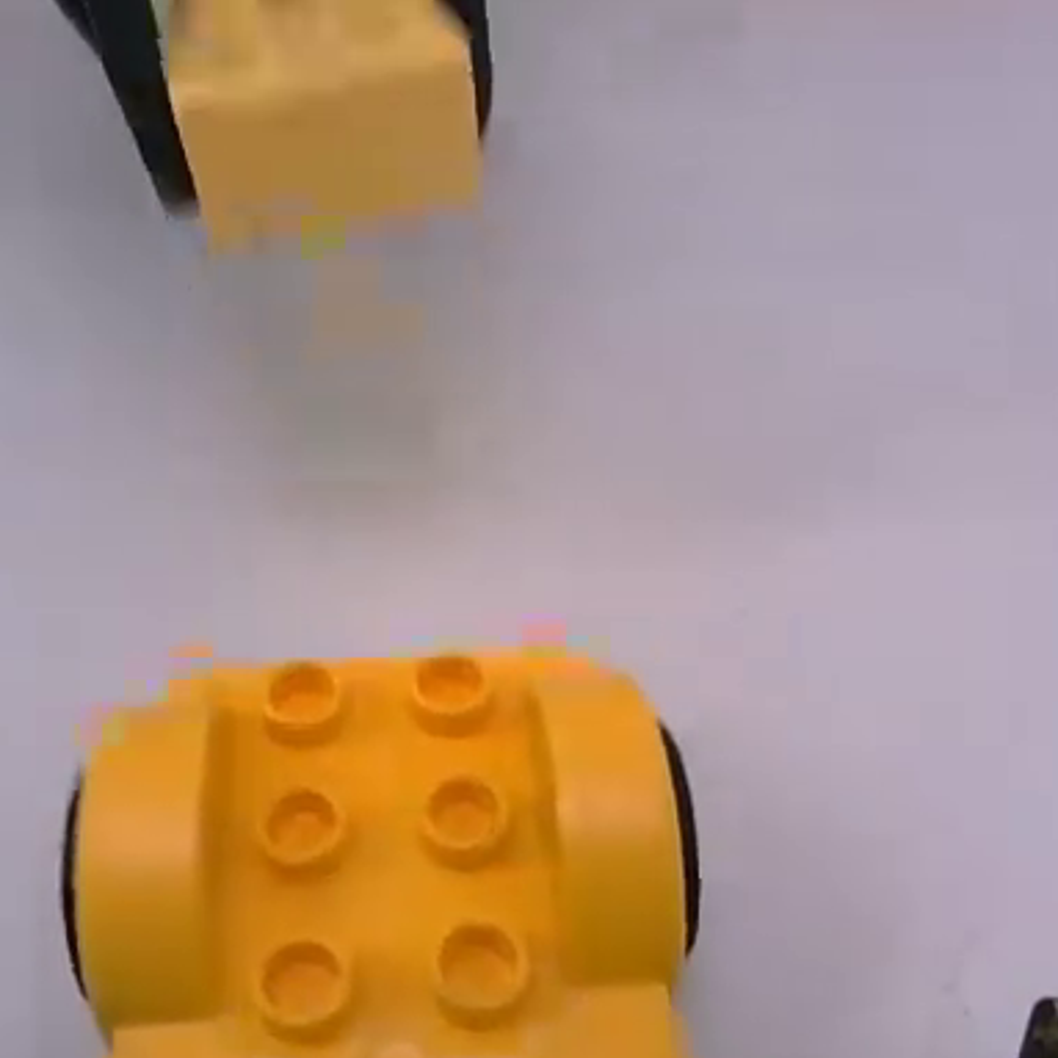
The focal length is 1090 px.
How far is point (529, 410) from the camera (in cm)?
18.8
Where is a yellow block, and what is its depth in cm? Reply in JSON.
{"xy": [327, 117], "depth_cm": 11.6}
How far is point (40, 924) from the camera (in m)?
0.13
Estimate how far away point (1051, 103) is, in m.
0.26
